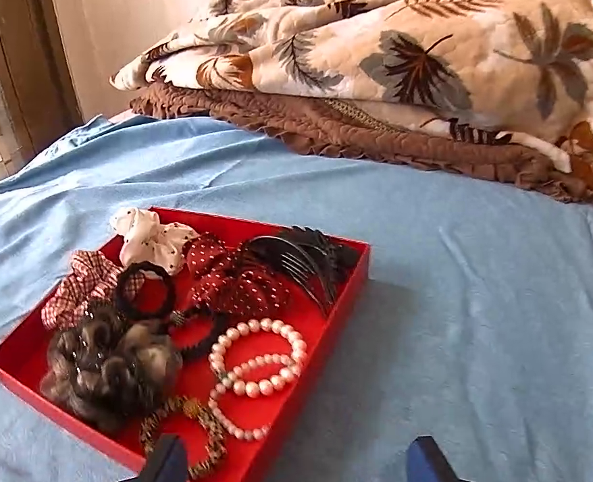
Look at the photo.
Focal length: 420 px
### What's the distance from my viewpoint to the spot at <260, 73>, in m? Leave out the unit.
0.578

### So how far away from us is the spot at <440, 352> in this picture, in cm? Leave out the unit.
28.2

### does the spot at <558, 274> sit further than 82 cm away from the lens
No.

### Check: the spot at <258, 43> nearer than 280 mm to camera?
No.

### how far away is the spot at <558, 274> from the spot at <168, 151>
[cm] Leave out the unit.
56.0

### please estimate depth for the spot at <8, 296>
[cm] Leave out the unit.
36.9

